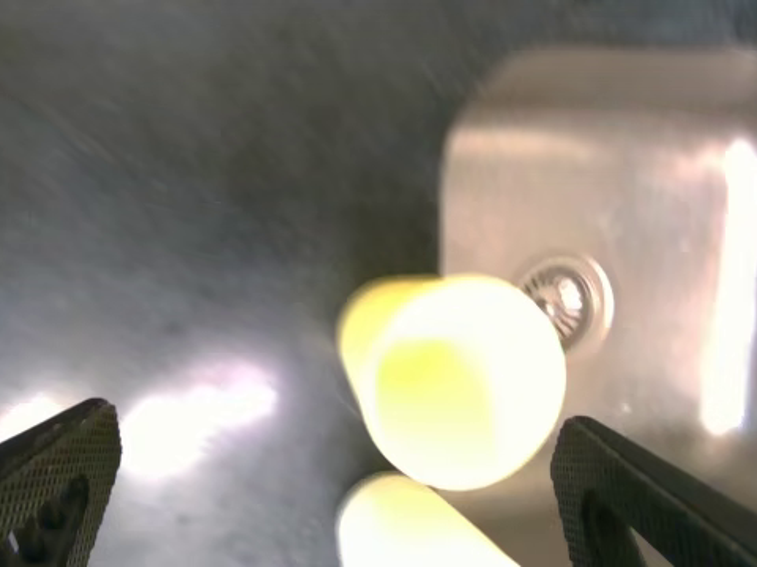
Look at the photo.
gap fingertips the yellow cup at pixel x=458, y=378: 14.3 centimetres
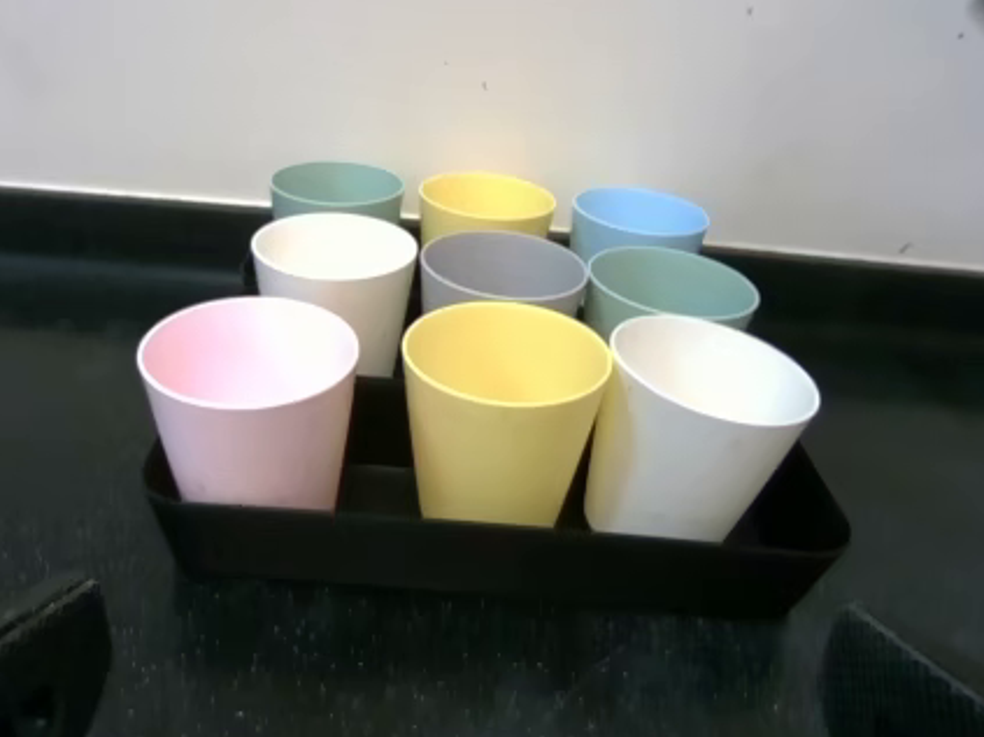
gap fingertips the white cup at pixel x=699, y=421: 18.1 centimetres
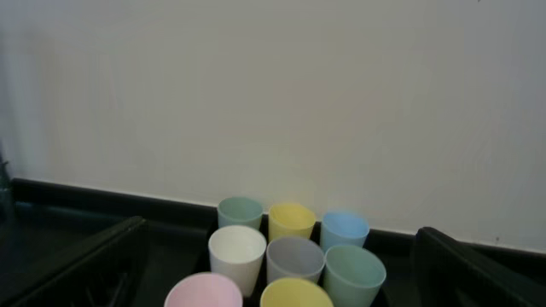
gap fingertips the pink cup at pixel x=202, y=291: 25.7 centimetres
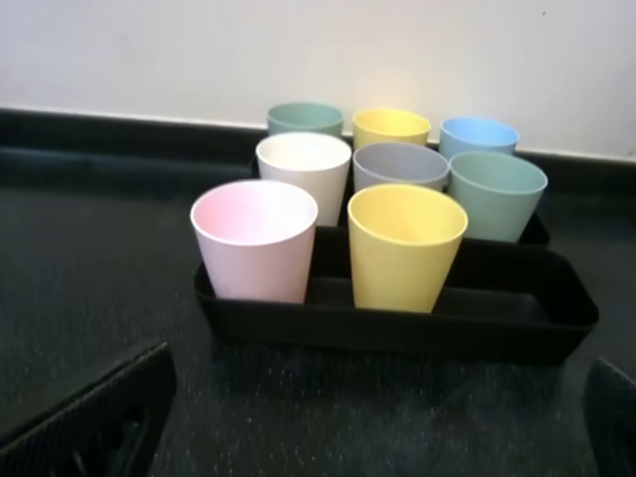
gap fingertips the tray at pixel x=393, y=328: 18.3 centimetres
